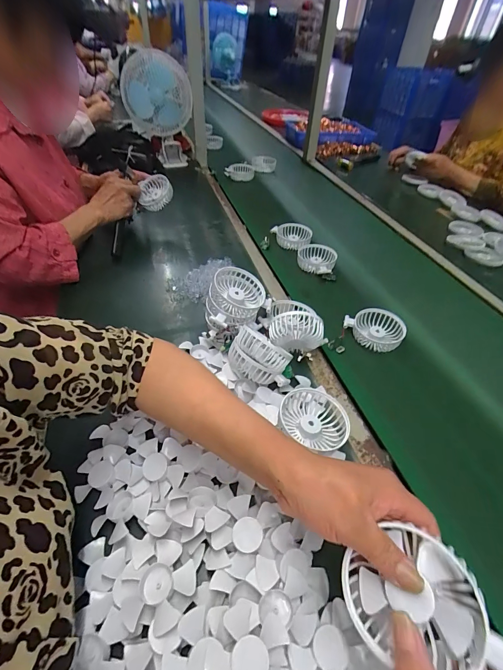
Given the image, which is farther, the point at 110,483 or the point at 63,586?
the point at 110,483

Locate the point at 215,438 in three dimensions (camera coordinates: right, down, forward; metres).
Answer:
(-0.033, 0.095, 0.293)

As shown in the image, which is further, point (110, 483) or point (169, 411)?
point (110, 483)

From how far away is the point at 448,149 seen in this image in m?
1.17

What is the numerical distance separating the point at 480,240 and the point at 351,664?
0.91 meters

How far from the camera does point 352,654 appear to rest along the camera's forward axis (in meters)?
0.28

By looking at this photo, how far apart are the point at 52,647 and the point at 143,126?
127.3 cm

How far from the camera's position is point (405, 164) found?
1119mm

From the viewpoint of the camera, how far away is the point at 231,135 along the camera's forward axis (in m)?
1.54

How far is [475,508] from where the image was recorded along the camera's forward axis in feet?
1.37

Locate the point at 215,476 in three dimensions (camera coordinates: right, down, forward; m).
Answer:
(-0.044, 0.173, 0.390)

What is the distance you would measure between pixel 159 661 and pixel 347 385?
15.84 inches

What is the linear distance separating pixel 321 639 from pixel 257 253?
0.68m

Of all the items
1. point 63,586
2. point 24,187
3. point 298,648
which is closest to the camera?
point 63,586

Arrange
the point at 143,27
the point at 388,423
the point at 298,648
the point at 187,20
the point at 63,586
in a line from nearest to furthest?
the point at 63,586 < the point at 298,648 < the point at 388,423 < the point at 187,20 < the point at 143,27

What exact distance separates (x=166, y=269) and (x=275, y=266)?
0.26 meters

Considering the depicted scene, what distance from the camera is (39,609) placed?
225mm

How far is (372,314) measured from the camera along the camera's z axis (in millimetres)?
600

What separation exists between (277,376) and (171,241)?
496 millimetres

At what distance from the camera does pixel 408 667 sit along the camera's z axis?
7.49 inches

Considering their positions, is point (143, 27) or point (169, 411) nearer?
point (169, 411)

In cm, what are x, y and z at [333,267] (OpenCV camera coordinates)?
(18.5, -15.3, 71.6)

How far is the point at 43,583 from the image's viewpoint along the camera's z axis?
0.23 metres
